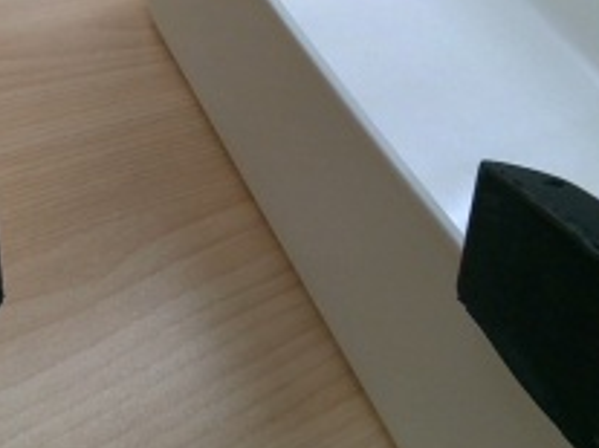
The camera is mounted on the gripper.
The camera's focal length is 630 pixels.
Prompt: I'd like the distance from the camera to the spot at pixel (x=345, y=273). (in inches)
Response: 7.1 inches.

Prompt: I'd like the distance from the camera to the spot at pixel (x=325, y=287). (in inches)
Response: 7.7 inches.

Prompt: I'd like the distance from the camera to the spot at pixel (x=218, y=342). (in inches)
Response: 7.8 inches.

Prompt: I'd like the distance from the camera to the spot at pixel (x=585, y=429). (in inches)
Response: 3.3 inches.

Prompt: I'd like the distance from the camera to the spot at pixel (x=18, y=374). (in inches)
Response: 6.9 inches.

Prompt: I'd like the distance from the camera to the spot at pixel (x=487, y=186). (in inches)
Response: 4.0 inches.

